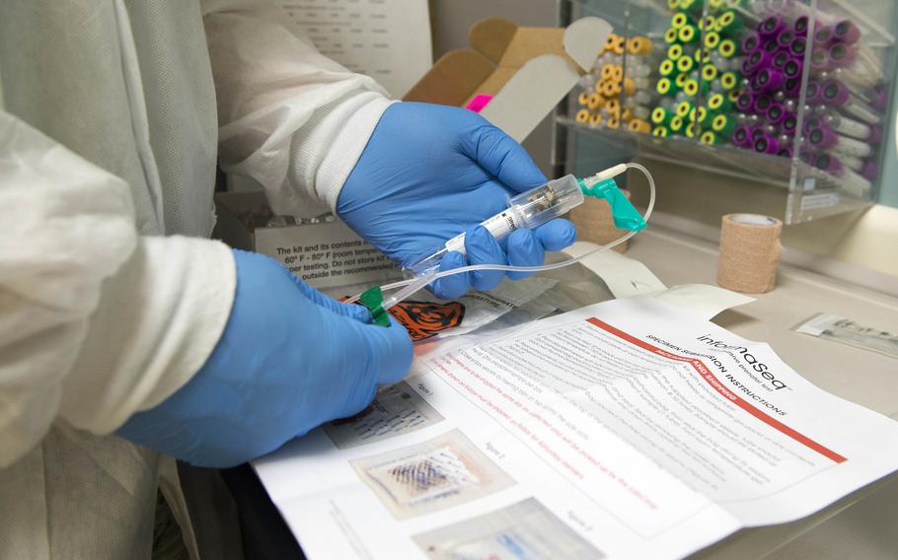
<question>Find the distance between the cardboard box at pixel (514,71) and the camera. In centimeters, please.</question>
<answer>about 74.6 cm</answer>
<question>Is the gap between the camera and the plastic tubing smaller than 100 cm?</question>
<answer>yes</answer>
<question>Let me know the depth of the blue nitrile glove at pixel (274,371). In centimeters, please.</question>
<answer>about 44.3 cm</answer>
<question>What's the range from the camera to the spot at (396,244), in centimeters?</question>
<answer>about 63.2 cm</answer>
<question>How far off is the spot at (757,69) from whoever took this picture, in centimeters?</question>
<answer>about 67.9 cm</answer>
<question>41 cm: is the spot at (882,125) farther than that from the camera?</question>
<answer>yes</answer>
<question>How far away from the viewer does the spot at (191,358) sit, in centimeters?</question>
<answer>about 42.2 cm</answer>
